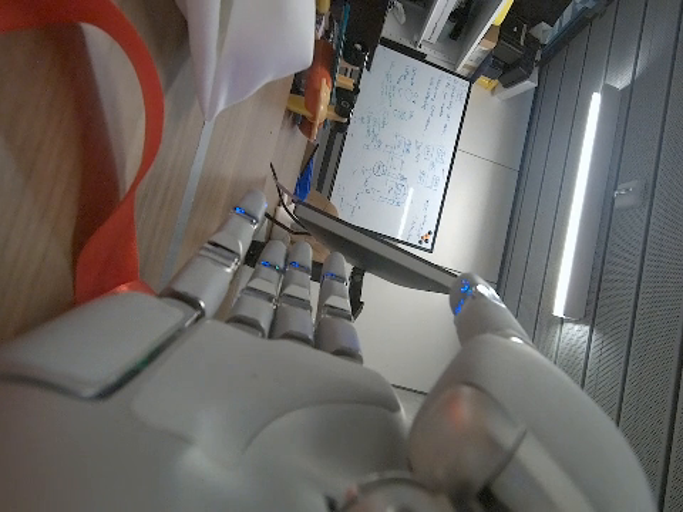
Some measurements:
**Can you tell how far the surface at x=548, y=59 is from the camera? (Unit: cm) No need to be exact. Answer in a sentence.**
Its depth is about 213 centimeters.

**Is the surface at x=148, y=41 more distant from the camera than 31 centimeters? Write 1 for yes and 0 for no.**
0

**I wonder if the surface at x=642, y=273 is further away from the camera than the surface at x=504, y=263. Write 1 for yes and 0 for no.**
0

**distance from the surface at x=532, y=104 to the surface at x=148, y=41? (Unit: cm) No need to be exact. Tell me briefly.**
~269 centimeters

**The surface at x=548, y=192 is how far from the camera? (Unit: cm) No need to be exact. Tell me briefly.**
Somewhere near 194 centimeters.

**Can you tell how far the surface at x=524, y=263 is from the camera? (Unit: cm) No need to be exact. Answer in a sentence.**
The camera is 205 centimeters from the surface at x=524, y=263.

